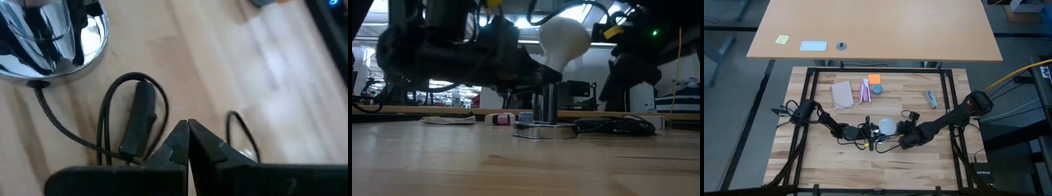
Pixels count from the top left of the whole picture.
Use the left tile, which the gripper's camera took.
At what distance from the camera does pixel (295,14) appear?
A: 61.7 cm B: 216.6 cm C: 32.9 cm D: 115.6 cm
C
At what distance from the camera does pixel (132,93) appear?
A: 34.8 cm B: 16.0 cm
B
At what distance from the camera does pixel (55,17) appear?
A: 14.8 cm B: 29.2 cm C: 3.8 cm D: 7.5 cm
A
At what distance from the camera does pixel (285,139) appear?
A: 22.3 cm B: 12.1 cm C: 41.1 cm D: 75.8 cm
A
